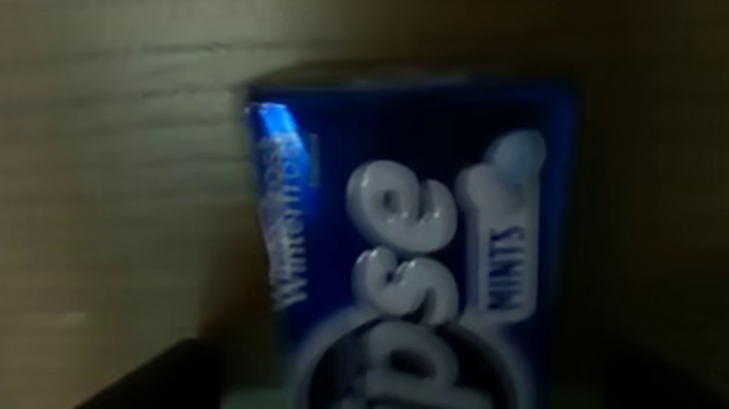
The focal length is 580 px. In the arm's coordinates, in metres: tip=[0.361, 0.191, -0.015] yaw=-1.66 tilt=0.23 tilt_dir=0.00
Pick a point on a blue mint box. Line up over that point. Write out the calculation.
Blue mint box: pixel (415, 284)
Where the gripper would land: (422, 344)
Error right in the picture ≈ -0.001 m
Error up in the picture ≈ 0.025 m
Picture right, in the arm's axes = (cos(yaw), sin(yaw)) = (cos(-1.66), sin(-1.66)) = (-0.089, -0.996)
Picture up, in the arm's axes = (-sin(yaw), cos(yaw)) = (0.996, -0.089)
Move = error right × picture right + error up × picture up = -0.001 × (-0.089, -0.996) + 0.025 × (0.996, -0.089) = (0.025, -0.001) m
Goal = tip + move = (0.361, 0.191) + (0.025, -0.001) = (0.386, 0.190) m
Distance to move = √(0.025² + (-0.001)²) = 0.025 m
Lined up already (within 0.02 m)? 0.025 ≥ 0.02, so no
